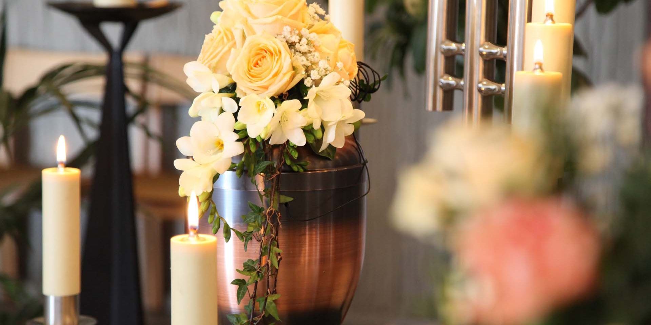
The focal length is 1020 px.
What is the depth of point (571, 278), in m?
0.542
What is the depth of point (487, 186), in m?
0.556
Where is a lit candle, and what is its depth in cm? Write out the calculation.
Position in the image: (61, 227)
Edge pixels: (61, 136), (61, 295)
Size in pixels = 295 - 136 = 159 px
Actual size ≈ 17.9 cm
Depth = focal length · actual size / size in pixels = 1020 · 17.9 / 159 = 114.8 cm
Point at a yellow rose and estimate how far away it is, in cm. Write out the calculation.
Position in the image: (263, 66)
Edge pixels: (229, 58), (302, 76)
Size in pixels = √((302 - 229)² + (76 - 58)²) = 75 px
Actual size ≈ 7.8 cm
Depth = focal length · actual size / size in pixels = 1020 · 7.8 / 75 = 106.1 cm
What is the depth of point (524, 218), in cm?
54.3
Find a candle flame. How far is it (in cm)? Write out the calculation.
Position in the image: (193, 214)
Edge pixels: (193, 191), (193, 234)
Size in pixels = 234 - 191 = 43 px
Actual size ≈ 4.2 cm
Depth = focal length · actual size / size in pixels = 1020 · 4.2 / 43 = 99.6 cm
